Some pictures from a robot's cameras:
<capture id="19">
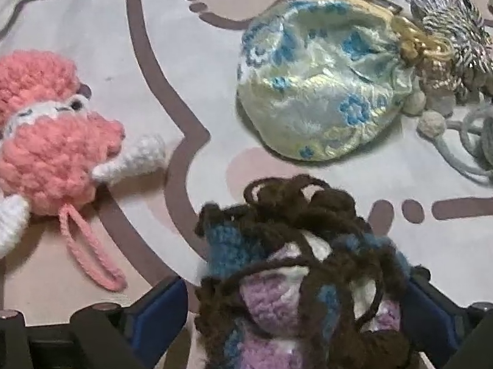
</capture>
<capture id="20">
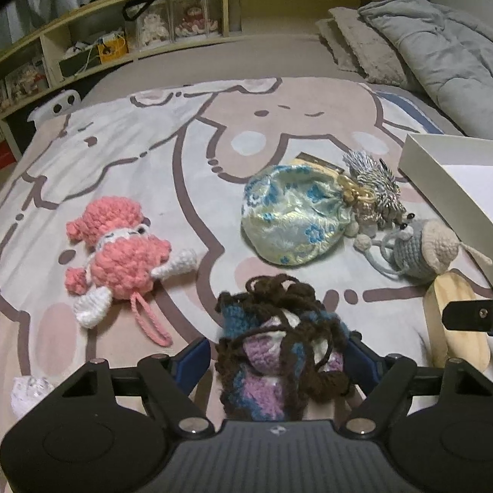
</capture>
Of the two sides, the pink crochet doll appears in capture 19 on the left.
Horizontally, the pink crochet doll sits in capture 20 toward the left.
